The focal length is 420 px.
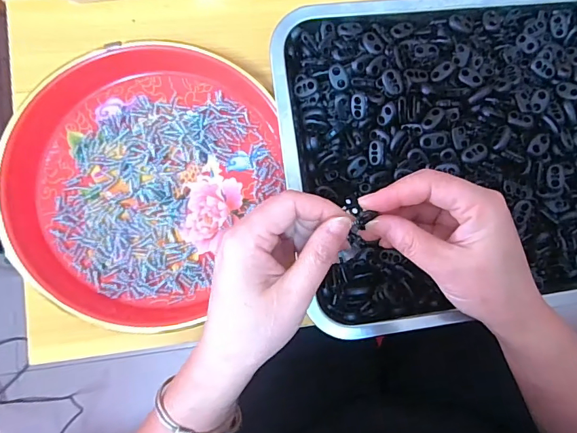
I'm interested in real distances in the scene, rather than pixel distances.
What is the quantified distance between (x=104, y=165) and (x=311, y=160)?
0.556 feet

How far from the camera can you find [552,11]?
1.112 ft

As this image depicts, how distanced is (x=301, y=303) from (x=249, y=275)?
33 mm

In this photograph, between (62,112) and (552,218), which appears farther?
(62,112)

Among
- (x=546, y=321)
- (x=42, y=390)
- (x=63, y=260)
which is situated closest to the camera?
(x=546, y=321)

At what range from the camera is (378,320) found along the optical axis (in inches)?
12.69

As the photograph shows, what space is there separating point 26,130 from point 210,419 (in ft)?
0.875

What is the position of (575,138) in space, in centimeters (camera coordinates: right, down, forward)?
(23.5, -6.4, 30.7)

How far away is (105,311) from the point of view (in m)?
0.354

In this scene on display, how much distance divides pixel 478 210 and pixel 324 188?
0.480ft

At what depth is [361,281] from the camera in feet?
1.101

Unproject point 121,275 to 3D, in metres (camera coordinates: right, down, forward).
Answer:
(-0.129, 0.047, 0.366)

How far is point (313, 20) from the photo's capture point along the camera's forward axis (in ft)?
1.137

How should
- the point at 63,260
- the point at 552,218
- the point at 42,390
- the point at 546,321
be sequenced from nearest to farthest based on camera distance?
the point at 546,321, the point at 552,218, the point at 63,260, the point at 42,390

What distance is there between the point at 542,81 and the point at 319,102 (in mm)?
186

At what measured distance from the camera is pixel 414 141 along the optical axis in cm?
32.3

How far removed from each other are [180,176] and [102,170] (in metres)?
0.062

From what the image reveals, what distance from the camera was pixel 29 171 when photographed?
373 mm

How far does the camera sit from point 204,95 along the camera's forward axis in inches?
14.93

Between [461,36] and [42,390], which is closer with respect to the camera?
[461,36]

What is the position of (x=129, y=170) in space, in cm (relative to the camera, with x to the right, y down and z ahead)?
(-12.5, -3.8, 37.3)

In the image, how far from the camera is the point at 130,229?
0.369 metres

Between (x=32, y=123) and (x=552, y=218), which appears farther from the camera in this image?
(x=32, y=123)
